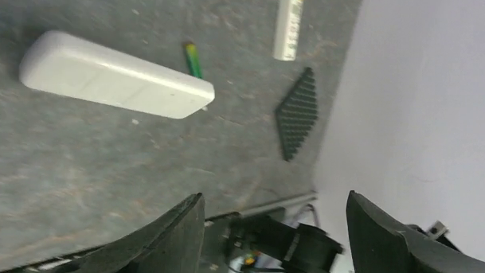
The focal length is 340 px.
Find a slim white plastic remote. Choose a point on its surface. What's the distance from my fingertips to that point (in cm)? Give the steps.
Where the fingertips would meet: pixel (275, 203), depth ~ 14.9 cm
Slim white plastic remote: pixel (70, 67), depth ~ 21.4 cm
Forward = object depth - fingertip depth = 21.4 - 14.9 = 6.5 cm
Right of the fingertips ~ -13.0 cm
Down from the fingertips ~ -7.7 cm
Straight-line distance = sqrt(forward**2 + right**2 + down**2) = sqrt(6.5**2 + (-13.0)**2 + (-7.7)**2) = 16.4 cm
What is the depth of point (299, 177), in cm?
76.7
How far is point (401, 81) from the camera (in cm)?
81.3
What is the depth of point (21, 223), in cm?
25.8
